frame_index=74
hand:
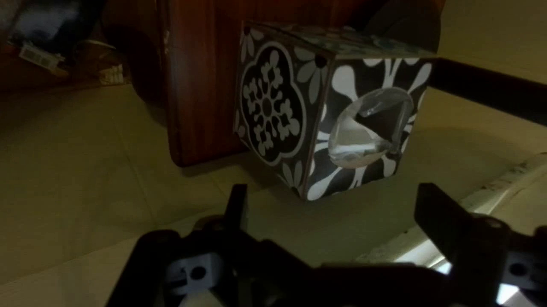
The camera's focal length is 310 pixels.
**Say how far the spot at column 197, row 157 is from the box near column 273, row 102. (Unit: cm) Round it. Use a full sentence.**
The spot at column 197, row 157 and the box near column 273, row 102 are 12 cm apart.

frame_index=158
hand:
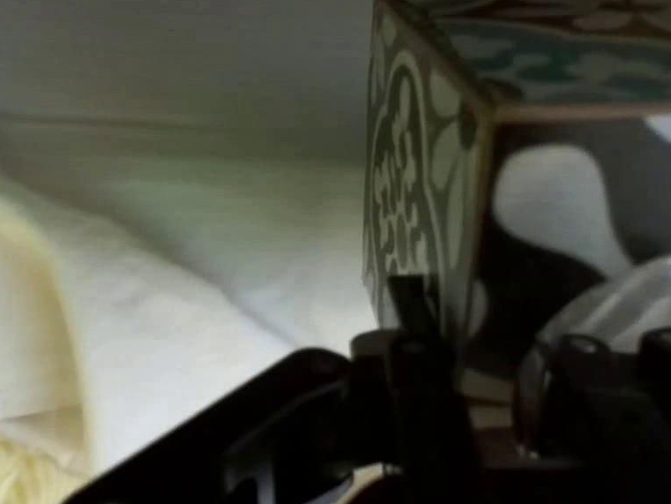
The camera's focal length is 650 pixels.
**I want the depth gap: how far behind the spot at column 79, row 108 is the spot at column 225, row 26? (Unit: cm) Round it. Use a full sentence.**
Depth-wise, the spot at column 225, row 26 exceeds the spot at column 79, row 108 by 5 cm.

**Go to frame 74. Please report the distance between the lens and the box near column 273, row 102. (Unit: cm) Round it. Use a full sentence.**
The estimated depth of the box near column 273, row 102 from the camera is 25 cm.

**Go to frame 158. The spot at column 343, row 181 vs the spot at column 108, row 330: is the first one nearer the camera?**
No.

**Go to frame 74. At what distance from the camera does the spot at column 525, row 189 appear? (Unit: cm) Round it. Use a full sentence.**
The spot at column 525, row 189 is at a depth of 36 cm.

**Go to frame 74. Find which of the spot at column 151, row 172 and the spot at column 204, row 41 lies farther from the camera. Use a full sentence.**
For the spot at column 151, row 172 versus the spot at column 204, row 41, the deeper object is the spot at column 151, row 172.

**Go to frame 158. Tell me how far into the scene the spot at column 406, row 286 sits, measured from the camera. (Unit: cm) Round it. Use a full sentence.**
Along the camera's viewing axis, the spot at column 406, row 286 is 16 cm out.

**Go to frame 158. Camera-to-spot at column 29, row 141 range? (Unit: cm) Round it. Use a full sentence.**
The spot at column 29, row 141 is at a depth of 25 cm.

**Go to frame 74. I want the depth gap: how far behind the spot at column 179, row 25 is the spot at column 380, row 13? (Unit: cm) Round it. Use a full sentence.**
Relative to the spot at column 179, row 25, the spot at column 380, row 13 is further back by 7 cm.

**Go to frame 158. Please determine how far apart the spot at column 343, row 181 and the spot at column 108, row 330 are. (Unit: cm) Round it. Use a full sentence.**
The estimated distance from the spot at column 108, row 330 to the spot at column 343, row 181 is 12 cm.

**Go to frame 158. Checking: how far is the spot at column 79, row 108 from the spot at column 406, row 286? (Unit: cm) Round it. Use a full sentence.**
The Euclidean distance from the spot at column 79, row 108 to the spot at column 406, row 286 measures 17 cm.

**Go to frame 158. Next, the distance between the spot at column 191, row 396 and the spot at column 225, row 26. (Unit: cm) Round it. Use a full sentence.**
A straight line from the spot at column 191, row 396 to the spot at column 225, row 26 would be 17 cm long.

